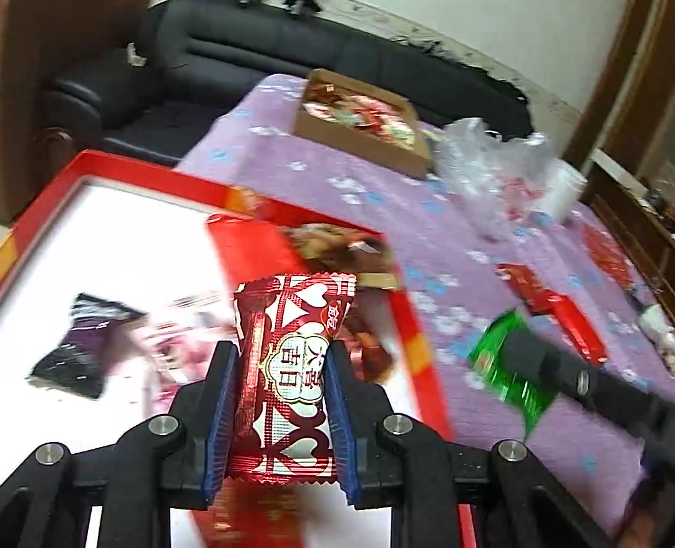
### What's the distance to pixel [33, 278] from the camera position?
17.3 cm.

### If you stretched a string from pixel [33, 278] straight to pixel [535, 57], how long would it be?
218.3 cm.

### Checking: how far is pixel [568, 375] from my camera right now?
14.2 cm.

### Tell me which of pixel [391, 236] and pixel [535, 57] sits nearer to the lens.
Pixel [391, 236].

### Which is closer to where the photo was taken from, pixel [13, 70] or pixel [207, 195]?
Pixel [207, 195].

